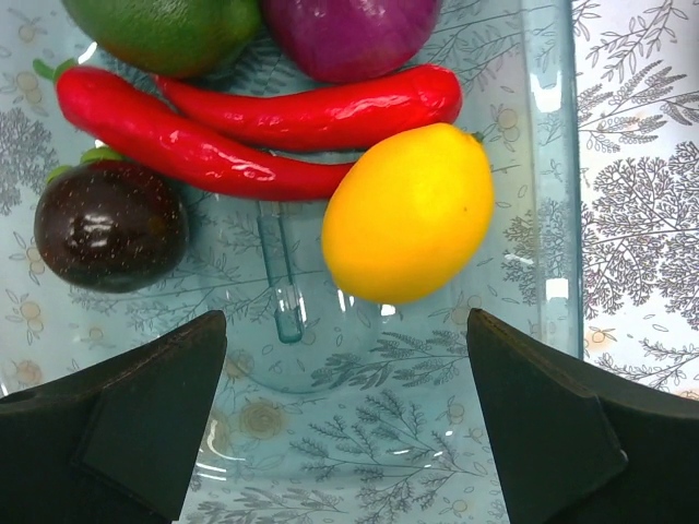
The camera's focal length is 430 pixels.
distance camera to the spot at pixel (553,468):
8.6 cm
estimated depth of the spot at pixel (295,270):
24.1 cm
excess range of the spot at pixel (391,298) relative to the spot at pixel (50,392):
10.8 cm
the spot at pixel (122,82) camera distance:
19.6 cm
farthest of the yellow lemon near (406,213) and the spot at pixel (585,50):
The spot at pixel (585,50)
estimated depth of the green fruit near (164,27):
16.4 cm
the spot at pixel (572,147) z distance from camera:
21.5 cm
